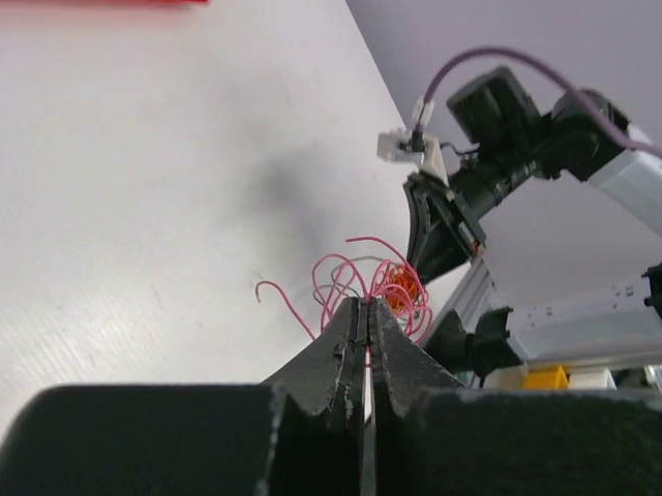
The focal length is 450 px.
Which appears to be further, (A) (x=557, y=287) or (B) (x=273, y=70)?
(A) (x=557, y=287)

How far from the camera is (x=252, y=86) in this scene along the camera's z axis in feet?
1.943

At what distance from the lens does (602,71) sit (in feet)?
2.223

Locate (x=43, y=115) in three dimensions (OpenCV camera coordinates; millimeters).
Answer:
(-243, -113, 403)

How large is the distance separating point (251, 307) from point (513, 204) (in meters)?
0.609

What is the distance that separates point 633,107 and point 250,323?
67.4cm

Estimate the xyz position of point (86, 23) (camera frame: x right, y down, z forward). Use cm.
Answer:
(-23.4, -21.6, 45.3)

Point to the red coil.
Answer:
[394, 290]

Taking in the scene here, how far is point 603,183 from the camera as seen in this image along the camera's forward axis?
1.363ft

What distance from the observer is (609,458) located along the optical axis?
2.8cm

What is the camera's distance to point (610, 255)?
826mm

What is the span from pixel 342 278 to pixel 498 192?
24.6cm

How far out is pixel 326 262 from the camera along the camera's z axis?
60.4 centimetres

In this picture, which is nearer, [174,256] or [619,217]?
[174,256]

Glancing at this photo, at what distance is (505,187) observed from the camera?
18.11 inches

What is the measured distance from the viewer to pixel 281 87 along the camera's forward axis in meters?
0.632

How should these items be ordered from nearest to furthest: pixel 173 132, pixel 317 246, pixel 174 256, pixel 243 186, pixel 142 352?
pixel 142 352, pixel 174 256, pixel 173 132, pixel 243 186, pixel 317 246

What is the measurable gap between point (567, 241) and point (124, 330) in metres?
0.797
